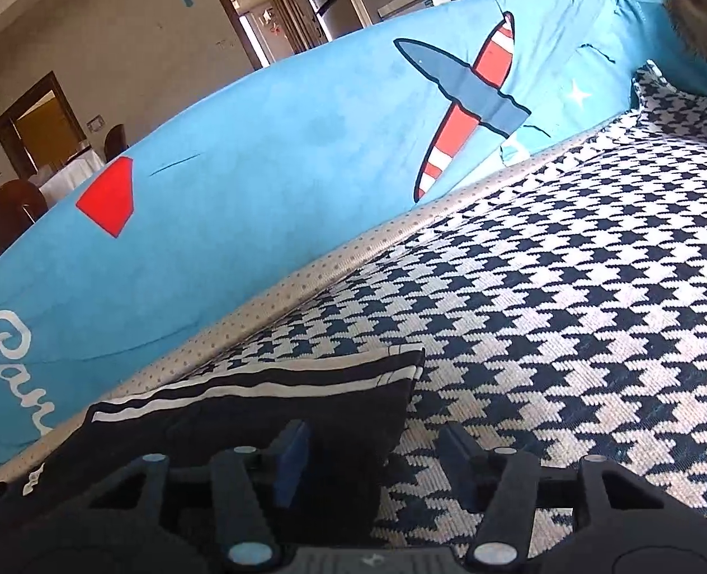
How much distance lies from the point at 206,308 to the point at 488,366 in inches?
8.74

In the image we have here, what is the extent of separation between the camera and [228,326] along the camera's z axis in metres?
0.299

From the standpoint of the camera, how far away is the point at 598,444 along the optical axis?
0.411 ft

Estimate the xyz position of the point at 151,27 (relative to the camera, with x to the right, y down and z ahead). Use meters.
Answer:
(-1.884, -2.482, 3.016)

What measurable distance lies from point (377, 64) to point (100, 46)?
13.593 ft

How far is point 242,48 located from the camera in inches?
133.85

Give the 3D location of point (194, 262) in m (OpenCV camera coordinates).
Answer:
(-0.123, -0.021, 0.306)

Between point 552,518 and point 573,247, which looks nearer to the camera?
point 552,518

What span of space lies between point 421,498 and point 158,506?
10.7cm

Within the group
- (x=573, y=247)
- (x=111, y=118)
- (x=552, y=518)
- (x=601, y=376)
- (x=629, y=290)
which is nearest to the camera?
(x=552, y=518)

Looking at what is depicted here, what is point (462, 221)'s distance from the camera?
296 millimetres

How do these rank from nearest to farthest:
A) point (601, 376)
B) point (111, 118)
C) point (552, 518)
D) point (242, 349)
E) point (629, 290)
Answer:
point (552, 518), point (601, 376), point (629, 290), point (242, 349), point (111, 118)

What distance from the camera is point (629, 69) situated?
327mm

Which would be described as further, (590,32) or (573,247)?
(590,32)

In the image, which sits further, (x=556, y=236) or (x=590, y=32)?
(x=590, y=32)

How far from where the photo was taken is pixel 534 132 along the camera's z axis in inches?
12.83

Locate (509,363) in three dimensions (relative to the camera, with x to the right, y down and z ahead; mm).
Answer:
(69, 33, 174)

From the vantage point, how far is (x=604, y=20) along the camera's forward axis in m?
0.311

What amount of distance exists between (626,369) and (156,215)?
1.051ft

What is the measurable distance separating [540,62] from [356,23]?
185.3 centimetres

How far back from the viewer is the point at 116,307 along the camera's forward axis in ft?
0.985

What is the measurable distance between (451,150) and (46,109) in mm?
4436

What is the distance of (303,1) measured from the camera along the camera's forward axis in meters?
2.286
